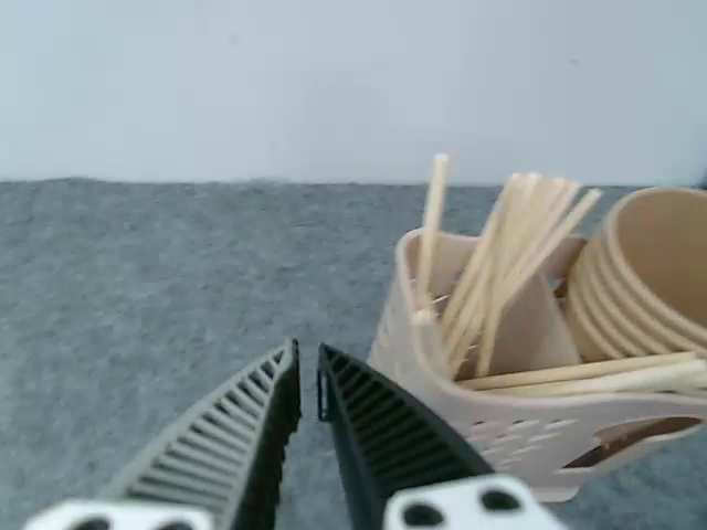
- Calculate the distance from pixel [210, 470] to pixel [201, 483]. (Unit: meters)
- A straight line from pixel [210, 470] to pixel [201, 483] would be 0.003 meters long.
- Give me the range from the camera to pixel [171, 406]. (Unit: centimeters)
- Pixel [171, 406] appears at a camera distance of 31.1 centimeters.
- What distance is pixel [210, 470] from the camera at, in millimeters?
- The distance between the lens and pixel [210, 470] is 84 millimeters.
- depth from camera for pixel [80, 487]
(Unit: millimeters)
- Pixel [80, 487] has a depth from the camera of 273 millimeters.
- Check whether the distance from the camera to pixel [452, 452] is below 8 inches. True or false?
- True.
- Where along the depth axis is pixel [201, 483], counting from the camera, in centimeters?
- The z-distance from the camera to pixel [201, 483] is 8.2 centimeters.
